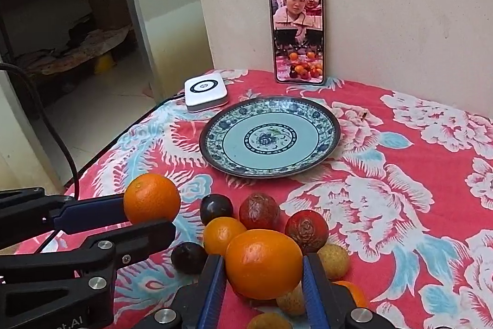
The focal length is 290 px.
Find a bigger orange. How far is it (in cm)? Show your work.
Location: (263, 261)
Opposite edges: (225, 264), (302, 264)
Span in the image = 302 - 225 = 77 px
True span ≈ 3.2 cm
Distance from the camera = focal length × true span / span in the image = 290 × 3.2 / 77 = 12.1 cm
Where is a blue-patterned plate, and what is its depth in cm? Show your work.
Location: (268, 137)
Opposite edges: (200, 137), (339, 137)
Span in the image = 339 - 200 = 139 px
True span ≈ 14.8 cm
Distance from the camera = focal length × true span / span in the image = 290 × 14.8 / 139 = 30.9 cm
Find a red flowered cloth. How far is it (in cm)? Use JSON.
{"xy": [445, 206], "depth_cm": 21.9}
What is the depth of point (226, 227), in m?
0.19
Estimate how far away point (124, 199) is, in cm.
15.2
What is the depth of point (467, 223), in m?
0.20
